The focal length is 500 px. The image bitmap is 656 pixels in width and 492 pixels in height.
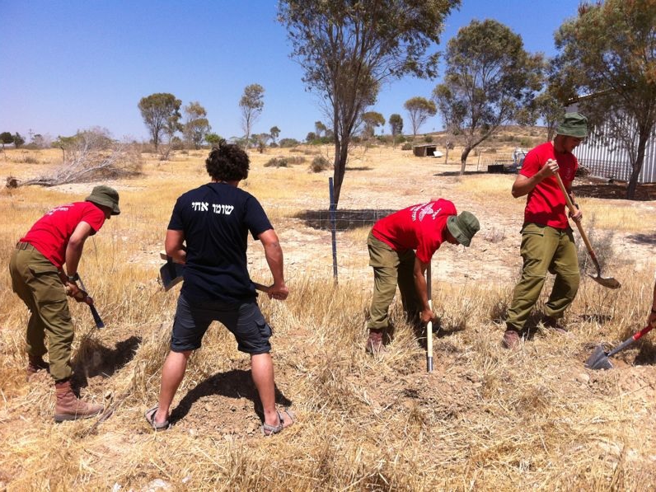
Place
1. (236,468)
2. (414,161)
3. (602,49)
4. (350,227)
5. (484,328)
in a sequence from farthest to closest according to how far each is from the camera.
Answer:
(414,161)
(602,49)
(350,227)
(484,328)
(236,468)

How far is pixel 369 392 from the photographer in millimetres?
3202

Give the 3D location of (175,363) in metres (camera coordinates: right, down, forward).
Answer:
(-0.85, 0.65, 2.75)

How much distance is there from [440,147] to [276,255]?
53.7 meters

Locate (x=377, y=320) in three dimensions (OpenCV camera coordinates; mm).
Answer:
(360, 551, 3637)

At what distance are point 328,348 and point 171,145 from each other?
1497 inches

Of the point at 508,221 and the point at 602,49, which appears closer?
the point at 508,221

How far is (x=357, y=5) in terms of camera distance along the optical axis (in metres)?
10.4

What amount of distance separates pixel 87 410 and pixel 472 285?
14.8ft

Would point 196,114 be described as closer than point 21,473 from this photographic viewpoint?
No

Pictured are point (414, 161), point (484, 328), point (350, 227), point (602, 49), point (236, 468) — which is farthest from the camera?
point (414, 161)

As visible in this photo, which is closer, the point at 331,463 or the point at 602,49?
the point at 331,463

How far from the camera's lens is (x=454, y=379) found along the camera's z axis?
3308 millimetres

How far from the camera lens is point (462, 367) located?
11.4 feet

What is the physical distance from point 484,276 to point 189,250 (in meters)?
5.20

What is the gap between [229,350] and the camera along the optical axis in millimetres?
3667

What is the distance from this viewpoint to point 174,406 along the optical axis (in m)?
3.06

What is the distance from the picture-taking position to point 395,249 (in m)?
3.74

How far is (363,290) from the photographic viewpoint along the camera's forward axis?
5055 mm

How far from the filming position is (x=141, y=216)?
11524mm

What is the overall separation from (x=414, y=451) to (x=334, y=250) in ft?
10.1

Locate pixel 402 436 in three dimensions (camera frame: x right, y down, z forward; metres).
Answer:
(0.42, 1.08, 2.80)

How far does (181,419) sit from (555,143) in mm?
3330
